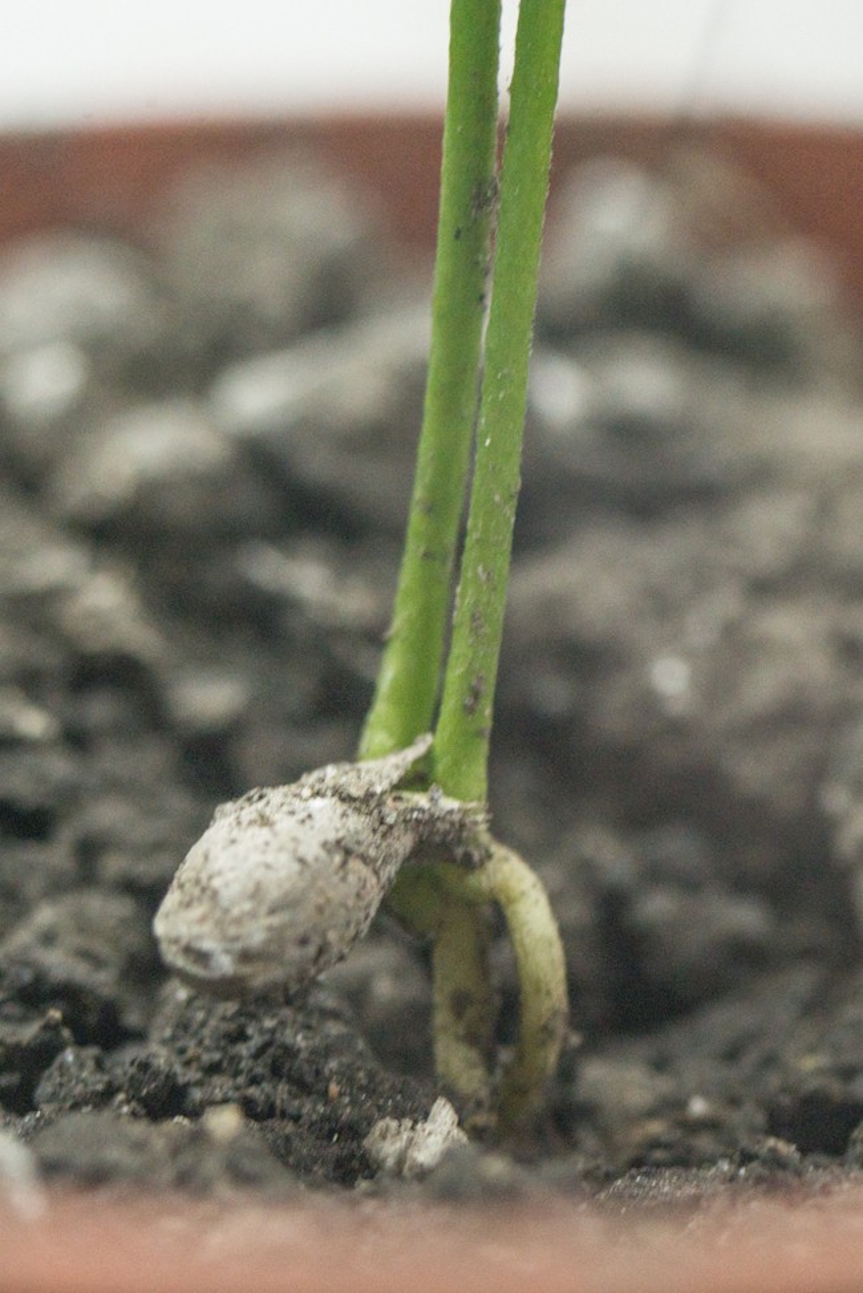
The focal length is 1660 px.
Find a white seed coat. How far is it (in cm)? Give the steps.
Pixel: (294, 875)
Endpoints: (171, 968), (429, 745)
Size in pixels = sqrt((429 - 171)^2 + (968 - 745)^2) = 341 px
True size ≈ 1.4 cm
Distance from the camera = focal length * true size / size in pixels = 1660 * 1.4 / 341 = 6.8 cm
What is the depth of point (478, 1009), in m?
0.08
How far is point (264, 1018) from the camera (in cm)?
7.8
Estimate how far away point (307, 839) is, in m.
0.07
